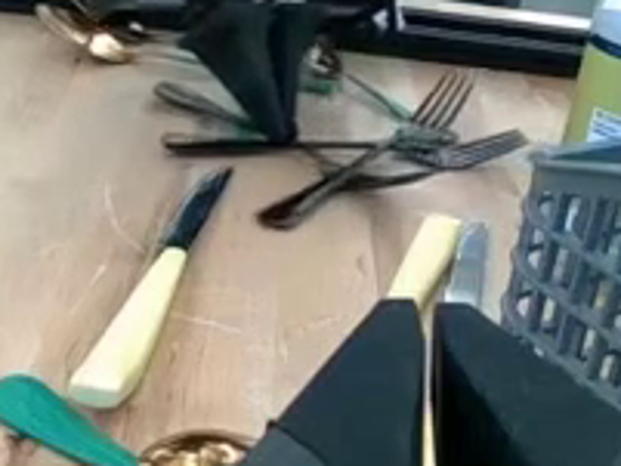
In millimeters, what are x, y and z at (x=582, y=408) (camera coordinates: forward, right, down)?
(79, 21, 14)

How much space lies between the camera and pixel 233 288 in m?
0.437

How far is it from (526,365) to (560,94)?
0.652 m

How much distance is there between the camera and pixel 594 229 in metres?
0.225

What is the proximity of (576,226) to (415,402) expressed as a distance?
158mm

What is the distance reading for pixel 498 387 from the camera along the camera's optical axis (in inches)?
3.27

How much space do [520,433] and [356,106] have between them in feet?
1.874

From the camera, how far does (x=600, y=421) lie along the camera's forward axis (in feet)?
0.251

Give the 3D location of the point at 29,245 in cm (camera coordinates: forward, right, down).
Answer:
(44.8, -12.4, 0.5)

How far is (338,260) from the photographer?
1.530 feet

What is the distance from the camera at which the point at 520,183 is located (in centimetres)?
56.8

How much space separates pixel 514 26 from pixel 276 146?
12.05 inches

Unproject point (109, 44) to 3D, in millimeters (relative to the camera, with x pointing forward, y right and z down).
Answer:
(669, -134, -127)

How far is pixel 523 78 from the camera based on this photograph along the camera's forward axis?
2.383 ft

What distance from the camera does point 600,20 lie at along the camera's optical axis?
1.461 feet

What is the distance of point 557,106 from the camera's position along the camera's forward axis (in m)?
0.683

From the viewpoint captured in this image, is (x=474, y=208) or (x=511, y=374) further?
(x=474, y=208)

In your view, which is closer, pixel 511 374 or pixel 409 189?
pixel 511 374

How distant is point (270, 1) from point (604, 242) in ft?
1.136
